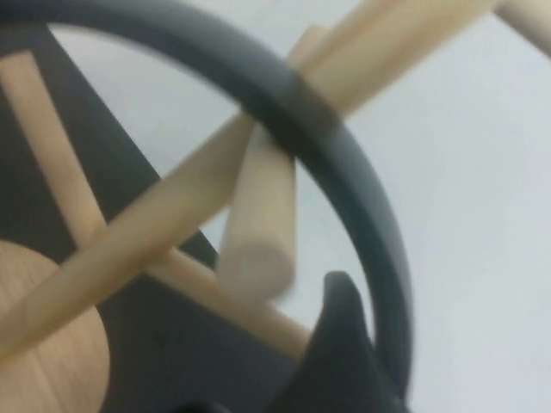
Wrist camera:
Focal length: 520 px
- What's the depth of point (362,382) in this frame, in meters?
- 0.068 m
- depth of point (345,365)
[meters]
- 0.073 m
- Give an estimate of the distance between point (362,382) and point (345,365). [meters]
- 0.005 m
